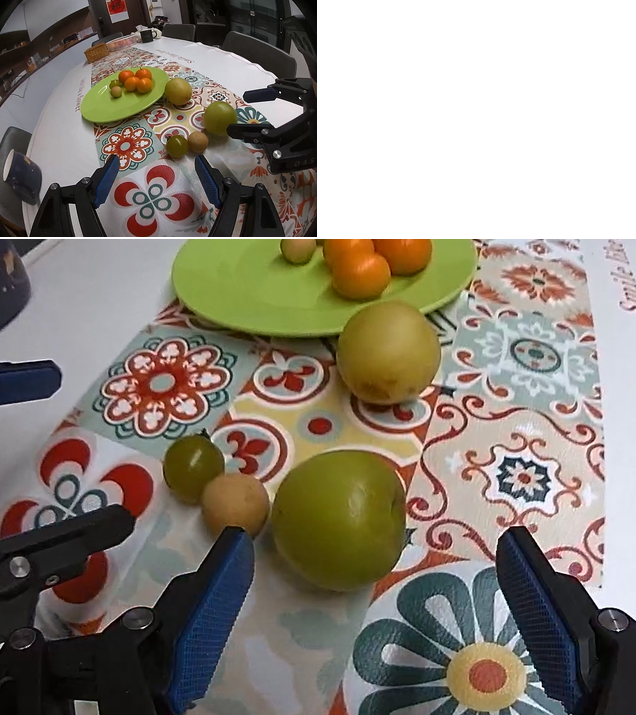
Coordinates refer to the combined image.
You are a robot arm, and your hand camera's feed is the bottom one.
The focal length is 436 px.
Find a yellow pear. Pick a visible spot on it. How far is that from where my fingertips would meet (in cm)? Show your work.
Where the fingertips would meet: pixel (378, 534), depth ≈ 12.9 cm
Yellow pear: pixel (388, 352), depth ≈ 18.9 cm
Forward = object depth − fingertip depth = 18.9 − 12.9 = 6.0 cm
Right of the fingertips ≈ 0.5 cm
Down from the fingertips ≈ -6.4 cm
Total distance = √(forward² + right² + down²) = √(6.0² + 0.5² + (-6.4)²) = 8.8 cm
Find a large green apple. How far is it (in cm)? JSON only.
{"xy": [339, 520], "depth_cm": 13.0}
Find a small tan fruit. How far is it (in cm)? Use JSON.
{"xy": [234, 503], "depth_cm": 15.5}
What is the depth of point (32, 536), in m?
0.10
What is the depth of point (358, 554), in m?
0.13
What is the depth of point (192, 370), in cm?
23.5
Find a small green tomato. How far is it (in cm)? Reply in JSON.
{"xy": [193, 468], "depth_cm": 16.6}
